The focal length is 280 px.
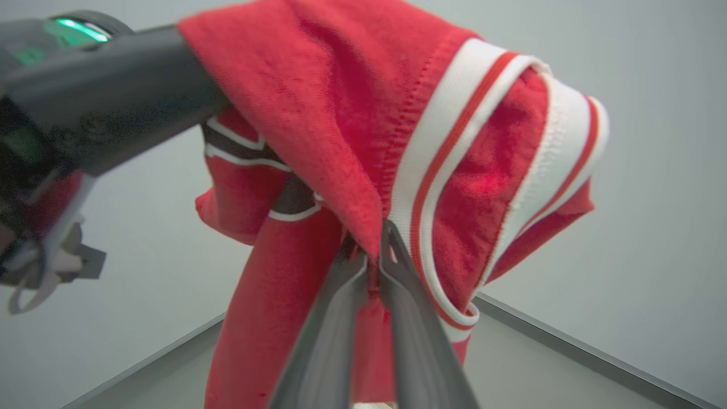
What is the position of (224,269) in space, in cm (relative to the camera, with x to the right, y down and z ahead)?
(-29.7, 9.5, 59.6)

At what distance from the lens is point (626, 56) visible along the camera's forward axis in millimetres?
418

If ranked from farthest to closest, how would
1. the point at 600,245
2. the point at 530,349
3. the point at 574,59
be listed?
the point at 530,349 → the point at 600,245 → the point at 574,59

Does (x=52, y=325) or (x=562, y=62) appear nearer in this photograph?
(x=52, y=325)

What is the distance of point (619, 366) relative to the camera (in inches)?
23.16

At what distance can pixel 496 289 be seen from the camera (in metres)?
0.732

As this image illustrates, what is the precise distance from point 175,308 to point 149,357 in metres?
0.105

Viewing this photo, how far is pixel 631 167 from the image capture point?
0.465 m

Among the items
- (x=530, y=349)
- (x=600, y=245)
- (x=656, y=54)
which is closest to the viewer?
(x=656, y=54)

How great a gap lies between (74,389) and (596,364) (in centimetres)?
108.4

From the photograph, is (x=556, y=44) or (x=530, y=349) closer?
(x=556, y=44)

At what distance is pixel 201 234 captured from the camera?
1.775 ft

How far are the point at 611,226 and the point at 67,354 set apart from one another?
0.980 metres

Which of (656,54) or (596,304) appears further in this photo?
(596,304)

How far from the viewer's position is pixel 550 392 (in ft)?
1.965

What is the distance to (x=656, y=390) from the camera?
0.581 metres

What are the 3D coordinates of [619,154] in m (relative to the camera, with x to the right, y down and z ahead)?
(0.446, -0.123, 0.470)

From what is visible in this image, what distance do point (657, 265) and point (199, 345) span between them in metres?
0.917

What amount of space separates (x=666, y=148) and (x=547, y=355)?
1.711 ft

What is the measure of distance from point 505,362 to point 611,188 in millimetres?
453

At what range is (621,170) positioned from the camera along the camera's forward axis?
47.6 cm

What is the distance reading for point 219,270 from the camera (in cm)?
58.9

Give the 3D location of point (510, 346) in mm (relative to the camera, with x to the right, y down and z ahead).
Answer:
(382, 315, 714)
